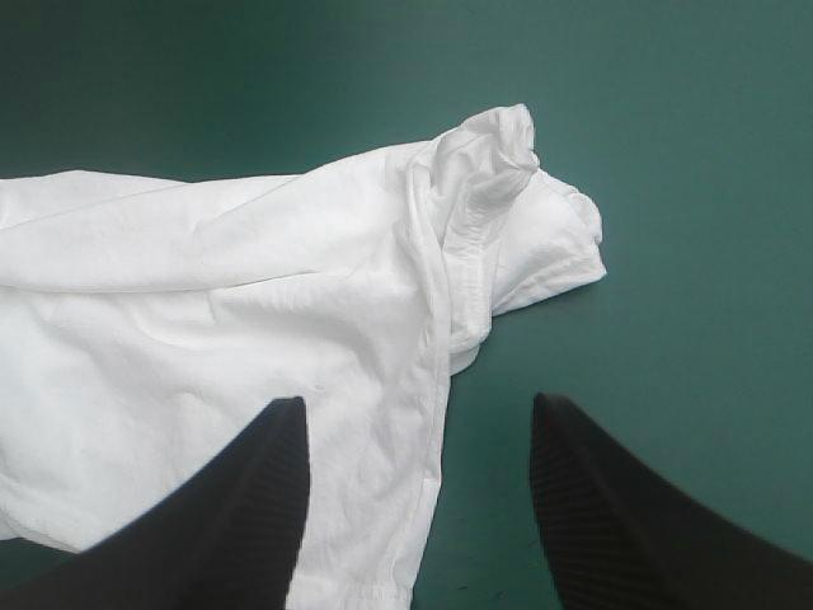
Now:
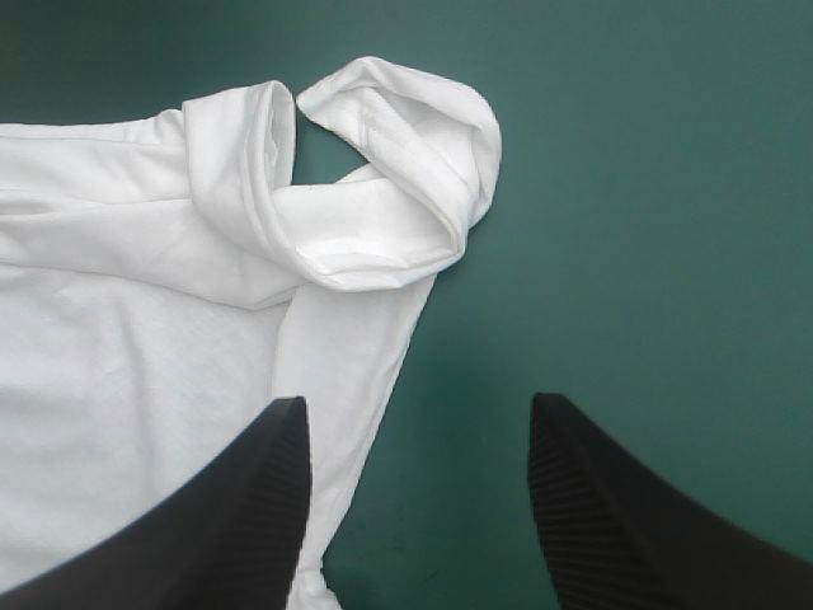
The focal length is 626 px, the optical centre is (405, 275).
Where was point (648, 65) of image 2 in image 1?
[759, 88]
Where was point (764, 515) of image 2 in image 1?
out of view
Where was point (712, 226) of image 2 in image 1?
out of view
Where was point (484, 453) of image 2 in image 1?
hidden
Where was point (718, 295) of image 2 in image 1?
out of view
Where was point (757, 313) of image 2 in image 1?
out of view
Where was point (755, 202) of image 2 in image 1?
out of view
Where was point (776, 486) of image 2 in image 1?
out of view
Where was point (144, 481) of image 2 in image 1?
hidden
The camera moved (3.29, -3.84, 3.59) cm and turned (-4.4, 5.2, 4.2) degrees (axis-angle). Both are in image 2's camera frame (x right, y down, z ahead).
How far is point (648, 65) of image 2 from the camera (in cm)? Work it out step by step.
Match in image 1: (759, 88)
Lens distortion: small
With the camera's turn undone = (759, 88) rotated by (4.4, -5.2, -4.2) degrees = (680, 21)
Shift in y = 21 − 65 = -44 px
Pixels from centre = 21 − 275 = -254 px
Depth = (focal length × move down − pixels from centre × move ahead) / shift = (626 × (-3.84) − (-254) × 3.59) / (-44) = (-2403.84 − (-911.86)) / (-44) = -1491.98 / (-44) = 33.9 cm
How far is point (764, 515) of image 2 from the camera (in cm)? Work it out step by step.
Match in image 1: out of view, so can't triangulate
Estimated depth ≈ 31.6 cm
